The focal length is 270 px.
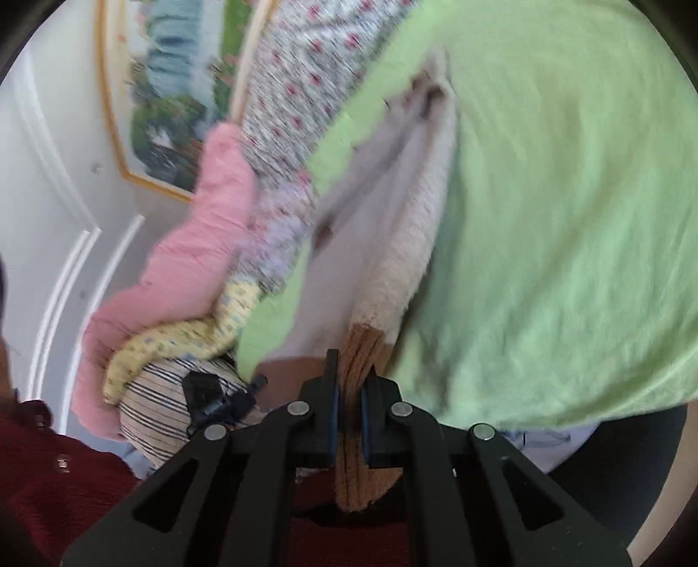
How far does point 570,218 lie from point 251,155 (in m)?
1.045

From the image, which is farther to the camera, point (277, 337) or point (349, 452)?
point (277, 337)

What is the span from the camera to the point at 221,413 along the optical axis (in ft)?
1.229

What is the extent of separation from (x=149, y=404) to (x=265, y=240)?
63.6 cm

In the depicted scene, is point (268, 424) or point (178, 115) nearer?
point (268, 424)

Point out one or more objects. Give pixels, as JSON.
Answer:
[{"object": "garment", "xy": [405, 210]}]

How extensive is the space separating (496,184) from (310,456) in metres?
0.153

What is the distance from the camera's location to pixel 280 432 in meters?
0.068

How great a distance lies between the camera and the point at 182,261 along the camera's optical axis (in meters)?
0.787

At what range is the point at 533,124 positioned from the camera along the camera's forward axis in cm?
9.9

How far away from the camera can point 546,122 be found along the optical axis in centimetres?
9.0

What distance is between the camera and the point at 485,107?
0.150 metres

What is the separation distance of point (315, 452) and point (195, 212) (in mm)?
1122

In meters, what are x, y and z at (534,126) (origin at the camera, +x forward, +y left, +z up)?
(0.099, -0.102, 0.087)

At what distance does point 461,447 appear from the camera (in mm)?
64

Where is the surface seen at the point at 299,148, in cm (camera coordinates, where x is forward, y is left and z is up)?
(82.9, 16.1, 47.7)

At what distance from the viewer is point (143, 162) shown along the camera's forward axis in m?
1.309

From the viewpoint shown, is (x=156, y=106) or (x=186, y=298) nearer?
(x=186, y=298)
